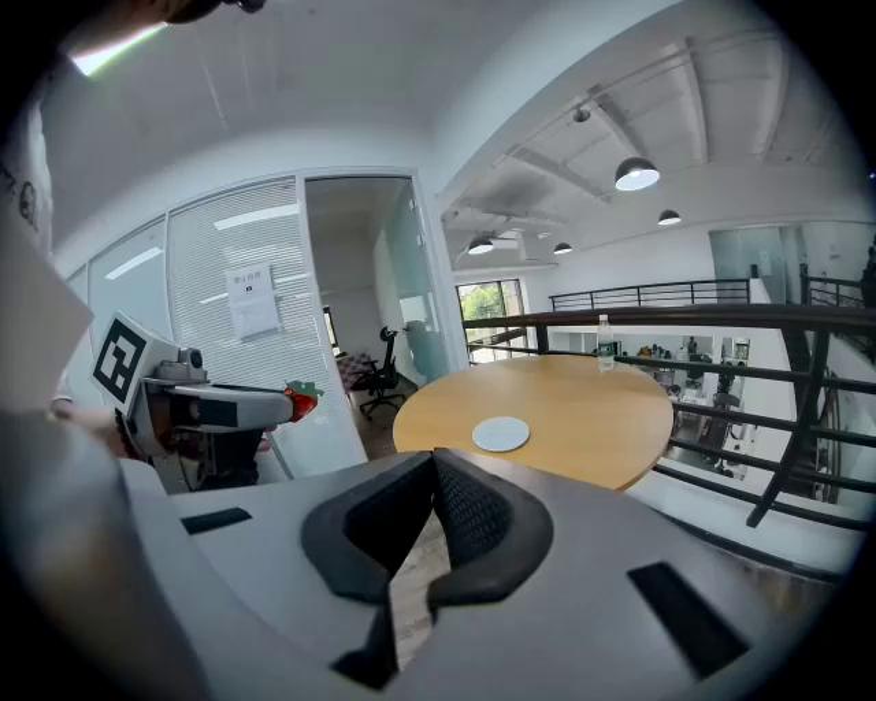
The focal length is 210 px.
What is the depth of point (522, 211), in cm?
472.8
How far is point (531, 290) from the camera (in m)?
6.816
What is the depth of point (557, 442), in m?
0.442
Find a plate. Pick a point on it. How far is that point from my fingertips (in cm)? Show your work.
Where the fingertips would meet: at (424, 443), depth ≈ 10.7 cm
Plate: at (500, 433), depth ≈ 53.5 cm
Ahead = object depth - fingertip depth = 53.5 - 10.7 = 42.8 cm
Right of the fingertips ≈ 18.1 cm
Down from the fingertips ≈ 18.8 cm
Total distance = √(ahead² + right² + down²) = √(42.8² + 18.1² + 18.8²) = 50.1 cm
